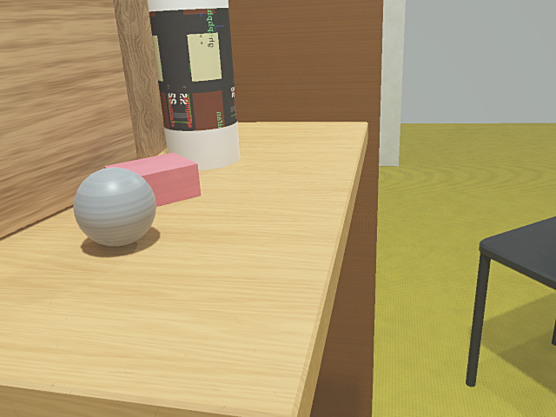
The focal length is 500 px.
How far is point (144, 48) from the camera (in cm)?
52.6
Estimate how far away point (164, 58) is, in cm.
46.8
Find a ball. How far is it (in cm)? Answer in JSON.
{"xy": [115, 207], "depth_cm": 31.0}
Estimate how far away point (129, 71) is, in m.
0.49
